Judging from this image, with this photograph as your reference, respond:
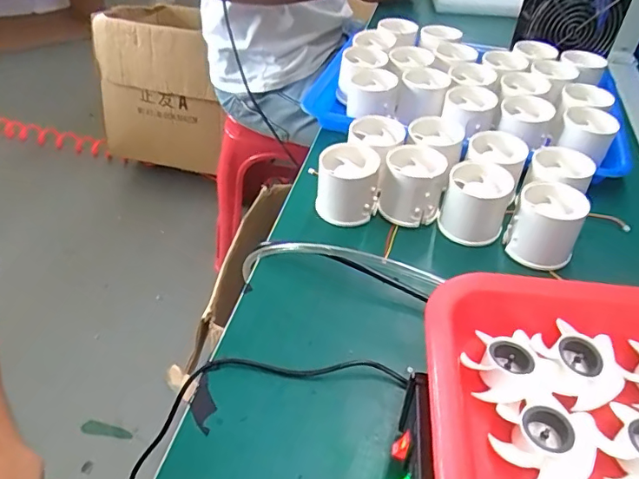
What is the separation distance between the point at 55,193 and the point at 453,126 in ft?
5.677

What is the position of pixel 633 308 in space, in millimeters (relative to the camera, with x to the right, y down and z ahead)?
(169, 37, 276)

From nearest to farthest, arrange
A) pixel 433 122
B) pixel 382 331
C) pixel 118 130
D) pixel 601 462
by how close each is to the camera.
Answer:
pixel 601 462 < pixel 382 331 < pixel 433 122 < pixel 118 130

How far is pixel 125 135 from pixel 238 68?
77.5 centimetres

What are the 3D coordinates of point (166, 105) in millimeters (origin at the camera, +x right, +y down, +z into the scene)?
(-445, -389, 1505)

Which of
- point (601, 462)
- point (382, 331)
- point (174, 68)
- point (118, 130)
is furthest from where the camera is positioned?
point (118, 130)

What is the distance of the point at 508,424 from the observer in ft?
0.786

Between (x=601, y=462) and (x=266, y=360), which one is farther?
(x=266, y=360)

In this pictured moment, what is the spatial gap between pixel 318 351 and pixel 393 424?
7.1cm

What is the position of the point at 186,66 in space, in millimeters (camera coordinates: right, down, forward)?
(-366, -475, 1423)

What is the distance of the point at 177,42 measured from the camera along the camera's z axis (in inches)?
54.78

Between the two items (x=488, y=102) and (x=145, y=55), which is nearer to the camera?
(x=488, y=102)

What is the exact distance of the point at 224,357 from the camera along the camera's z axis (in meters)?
0.348

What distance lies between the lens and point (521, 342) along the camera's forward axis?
0.876 ft

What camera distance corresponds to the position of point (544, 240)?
16.40 inches

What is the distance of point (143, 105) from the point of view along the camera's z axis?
59.95 inches

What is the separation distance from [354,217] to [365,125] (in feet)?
0.341

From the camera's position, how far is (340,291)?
1.352 feet

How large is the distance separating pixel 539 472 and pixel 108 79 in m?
1.575

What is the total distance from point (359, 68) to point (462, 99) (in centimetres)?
11.9

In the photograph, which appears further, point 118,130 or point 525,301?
point 118,130

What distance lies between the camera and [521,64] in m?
0.601

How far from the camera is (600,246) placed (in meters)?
0.471
